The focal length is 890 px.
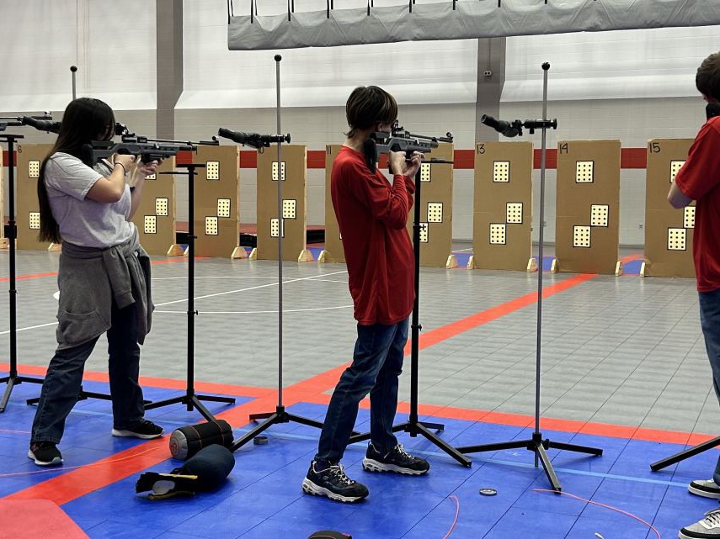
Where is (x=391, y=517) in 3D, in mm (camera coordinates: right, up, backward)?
(113, -902, -3234)

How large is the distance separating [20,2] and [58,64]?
1727 millimetres

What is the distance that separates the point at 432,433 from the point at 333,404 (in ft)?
2.98

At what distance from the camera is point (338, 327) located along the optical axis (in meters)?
7.68

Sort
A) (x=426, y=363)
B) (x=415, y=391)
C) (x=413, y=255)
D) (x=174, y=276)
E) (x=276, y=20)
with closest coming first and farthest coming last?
(x=413, y=255) → (x=415, y=391) → (x=426, y=363) → (x=174, y=276) → (x=276, y=20)

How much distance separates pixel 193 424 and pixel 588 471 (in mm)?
1888

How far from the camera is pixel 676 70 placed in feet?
49.2

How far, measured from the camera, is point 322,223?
1813cm

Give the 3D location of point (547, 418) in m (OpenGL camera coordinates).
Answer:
(0.98, -0.78, -4.65)

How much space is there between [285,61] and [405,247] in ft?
48.1

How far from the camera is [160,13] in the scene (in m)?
17.8

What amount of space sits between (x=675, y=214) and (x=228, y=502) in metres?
9.82

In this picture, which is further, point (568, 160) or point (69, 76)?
point (69, 76)

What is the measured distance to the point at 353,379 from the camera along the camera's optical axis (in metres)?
3.40

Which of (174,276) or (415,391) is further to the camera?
(174,276)

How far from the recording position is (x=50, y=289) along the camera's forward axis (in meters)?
10.1

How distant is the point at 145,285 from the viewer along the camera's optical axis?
13.4 ft

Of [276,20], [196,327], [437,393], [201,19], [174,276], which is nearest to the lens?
[437,393]

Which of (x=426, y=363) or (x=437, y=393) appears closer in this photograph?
(x=437, y=393)

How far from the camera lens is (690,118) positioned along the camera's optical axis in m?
15.0

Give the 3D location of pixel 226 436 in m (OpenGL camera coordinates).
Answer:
(-0.60, -0.75, -3.97)

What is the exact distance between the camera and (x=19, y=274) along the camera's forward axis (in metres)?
11.6

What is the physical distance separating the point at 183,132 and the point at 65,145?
14.7 meters
